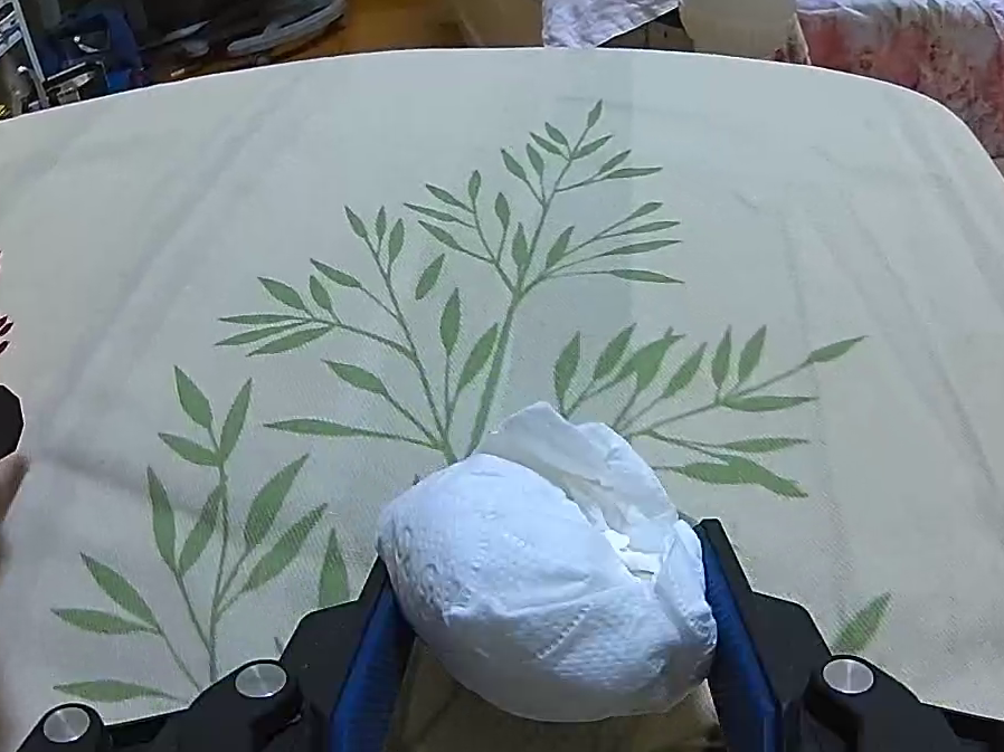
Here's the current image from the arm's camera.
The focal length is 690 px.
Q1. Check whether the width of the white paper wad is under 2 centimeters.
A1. No

